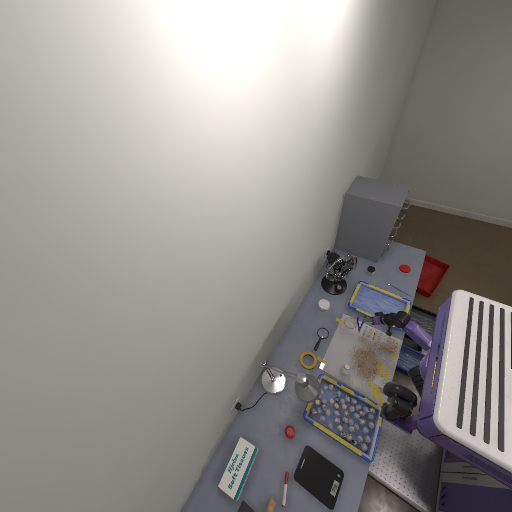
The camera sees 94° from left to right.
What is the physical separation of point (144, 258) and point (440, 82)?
370.6 centimetres

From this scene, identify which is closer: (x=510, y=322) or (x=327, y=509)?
(x=510, y=322)

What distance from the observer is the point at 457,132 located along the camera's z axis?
9.342ft

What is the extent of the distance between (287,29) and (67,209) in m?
0.663

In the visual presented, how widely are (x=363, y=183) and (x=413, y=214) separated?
2.256 metres

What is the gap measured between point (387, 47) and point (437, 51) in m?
1.814

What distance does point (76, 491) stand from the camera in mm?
547

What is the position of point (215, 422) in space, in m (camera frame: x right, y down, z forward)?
(-0.208, 0.854, 1.211)

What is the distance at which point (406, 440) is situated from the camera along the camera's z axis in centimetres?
172.7

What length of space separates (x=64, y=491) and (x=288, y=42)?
1187 mm

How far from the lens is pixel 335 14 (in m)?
0.766

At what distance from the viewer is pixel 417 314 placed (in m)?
2.521

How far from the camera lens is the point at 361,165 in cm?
205.8

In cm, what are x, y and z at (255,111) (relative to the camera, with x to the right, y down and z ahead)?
(-0.1, -36.8, 60.2)

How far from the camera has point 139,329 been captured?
53.3cm

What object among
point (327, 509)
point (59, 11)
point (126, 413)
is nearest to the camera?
point (59, 11)

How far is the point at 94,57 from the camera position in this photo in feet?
0.983

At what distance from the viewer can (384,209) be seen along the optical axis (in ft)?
5.690

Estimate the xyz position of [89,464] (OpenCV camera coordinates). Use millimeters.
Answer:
(-389, 487, 552)

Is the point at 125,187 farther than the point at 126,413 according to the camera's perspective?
No

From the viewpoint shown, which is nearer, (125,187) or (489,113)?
(125,187)

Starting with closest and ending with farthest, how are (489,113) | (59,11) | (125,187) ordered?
(59,11)
(125,187)
(489,113)

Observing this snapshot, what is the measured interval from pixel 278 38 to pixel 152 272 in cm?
63.4
